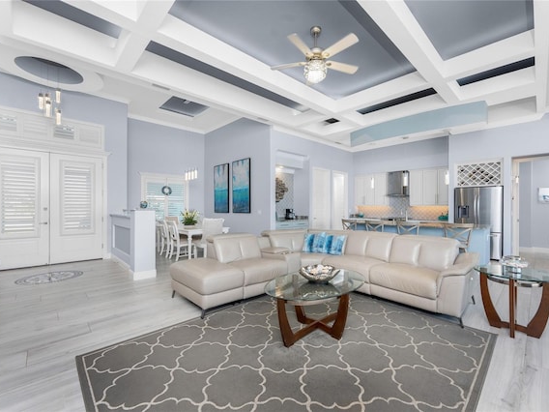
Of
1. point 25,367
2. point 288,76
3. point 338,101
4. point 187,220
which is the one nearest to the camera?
point 25,367

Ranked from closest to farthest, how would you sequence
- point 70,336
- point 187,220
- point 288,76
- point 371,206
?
point 70,336 < point 288,76 < point 187,220 < point 371,206

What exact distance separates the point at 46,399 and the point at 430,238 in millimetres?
4147

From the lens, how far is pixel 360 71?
431 cm

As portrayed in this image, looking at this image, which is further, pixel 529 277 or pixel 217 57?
pixel 217 57

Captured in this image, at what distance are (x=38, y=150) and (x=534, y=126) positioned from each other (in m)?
9.83

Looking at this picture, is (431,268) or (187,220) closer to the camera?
(431,268)

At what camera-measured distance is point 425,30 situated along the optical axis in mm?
3187

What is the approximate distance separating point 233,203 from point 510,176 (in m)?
6.34

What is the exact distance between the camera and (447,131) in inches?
224

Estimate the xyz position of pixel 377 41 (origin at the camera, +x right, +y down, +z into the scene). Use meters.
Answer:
(1.35, -2.15, 3.48)

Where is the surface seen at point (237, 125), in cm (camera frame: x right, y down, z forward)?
(-99, -215, 718)

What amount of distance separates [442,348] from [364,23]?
3502 millimetres

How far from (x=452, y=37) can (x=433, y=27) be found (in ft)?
1.30

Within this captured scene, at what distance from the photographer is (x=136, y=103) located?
20.9 ft

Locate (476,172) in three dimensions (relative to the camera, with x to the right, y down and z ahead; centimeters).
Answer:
(456, -75, 598)

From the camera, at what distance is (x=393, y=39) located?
2.91 m

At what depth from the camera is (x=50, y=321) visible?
9.51ft

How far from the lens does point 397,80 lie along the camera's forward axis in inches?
171

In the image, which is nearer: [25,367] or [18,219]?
[25,367]

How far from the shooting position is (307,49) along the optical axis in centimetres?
285

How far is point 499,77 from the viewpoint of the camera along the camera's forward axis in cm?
424

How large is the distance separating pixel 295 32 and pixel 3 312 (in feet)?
15.6
